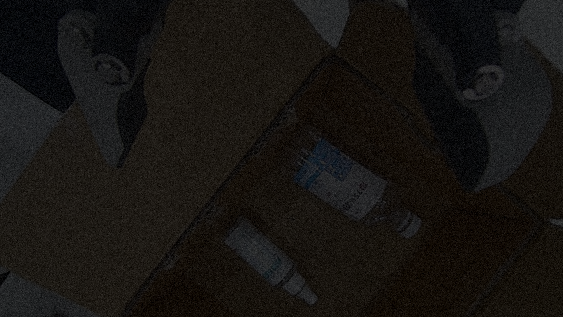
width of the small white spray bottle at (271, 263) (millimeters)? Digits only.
40

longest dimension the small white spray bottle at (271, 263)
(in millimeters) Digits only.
141

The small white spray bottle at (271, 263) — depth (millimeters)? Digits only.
388

